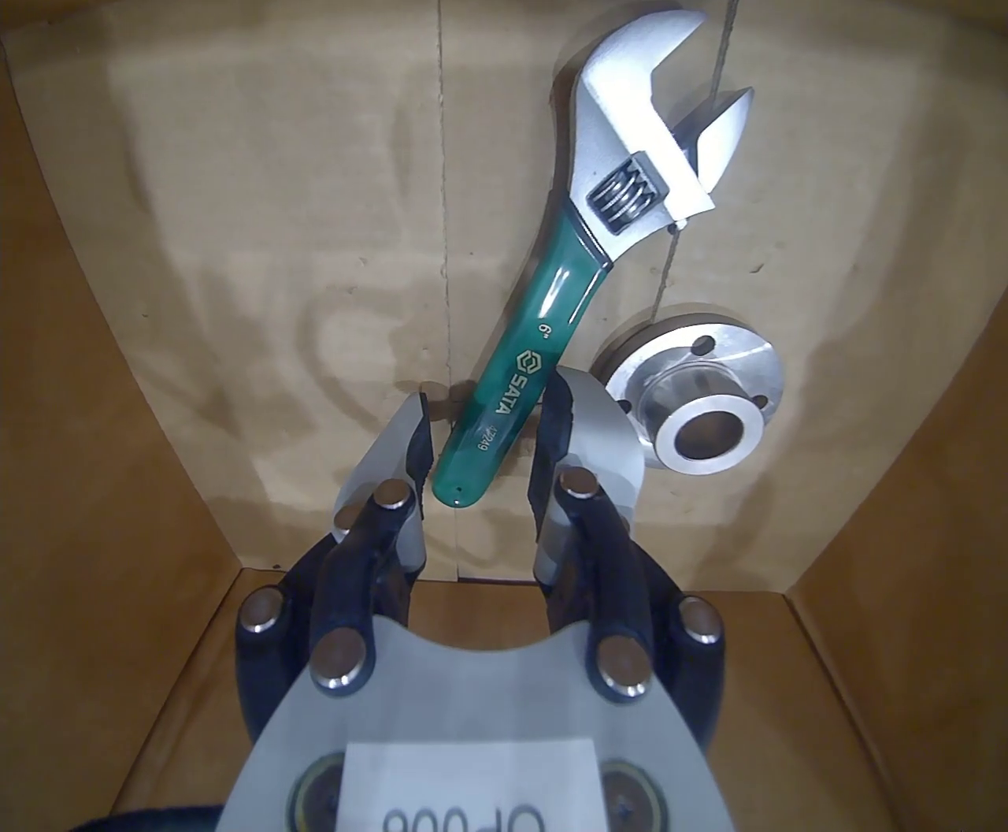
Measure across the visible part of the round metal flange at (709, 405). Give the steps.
Actual span ≈ 4.9 cm
Edges: (661, 321), (741, 460)
Apparent span = √((741 − 661)² + (460 − 321)²) = 160 px
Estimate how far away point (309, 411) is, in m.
0.140
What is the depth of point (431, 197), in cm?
9.7
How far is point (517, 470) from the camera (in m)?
0.152
